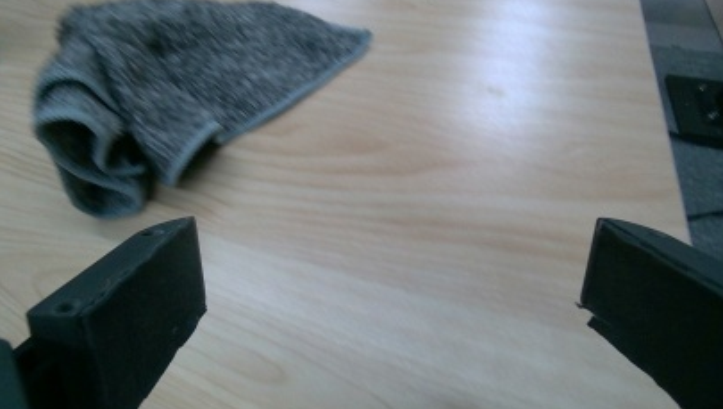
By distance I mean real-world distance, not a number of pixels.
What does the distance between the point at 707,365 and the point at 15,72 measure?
39.6 centimetres

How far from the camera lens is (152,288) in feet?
0.230

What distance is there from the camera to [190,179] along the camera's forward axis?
0.208 metres

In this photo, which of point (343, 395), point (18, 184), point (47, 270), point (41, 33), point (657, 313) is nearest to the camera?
point (657, 313)

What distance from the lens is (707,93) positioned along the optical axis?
114.7 centimetres

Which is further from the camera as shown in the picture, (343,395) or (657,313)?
(343,395)

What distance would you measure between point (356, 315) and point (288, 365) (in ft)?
0.106

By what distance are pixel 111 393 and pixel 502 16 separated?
330 millimetres

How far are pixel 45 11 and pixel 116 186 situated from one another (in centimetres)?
26.9

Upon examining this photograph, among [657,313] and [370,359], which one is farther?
[370,359]

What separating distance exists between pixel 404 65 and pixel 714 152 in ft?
4.108

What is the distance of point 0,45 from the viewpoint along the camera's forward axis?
0.992ft

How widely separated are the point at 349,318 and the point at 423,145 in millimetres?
106

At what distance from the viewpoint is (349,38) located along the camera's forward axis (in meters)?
0.277

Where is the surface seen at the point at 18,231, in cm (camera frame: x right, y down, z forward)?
(-17.1, 1.3, 19.2)

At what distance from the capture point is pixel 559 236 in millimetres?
177

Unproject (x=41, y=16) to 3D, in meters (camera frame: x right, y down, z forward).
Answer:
(-0.274, -0.161, 0.330)

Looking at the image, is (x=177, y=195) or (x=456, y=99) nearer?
(x=177, y=195)

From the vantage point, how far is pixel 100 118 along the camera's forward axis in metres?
0.174

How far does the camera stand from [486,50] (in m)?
0.270

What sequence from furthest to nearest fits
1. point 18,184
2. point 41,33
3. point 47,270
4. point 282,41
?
point 41,33, point 282,41, point 18,184, point 47,270

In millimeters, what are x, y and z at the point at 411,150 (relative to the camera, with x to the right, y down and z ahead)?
(27, -29, 214)

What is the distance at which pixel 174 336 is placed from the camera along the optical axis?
0.077 metres
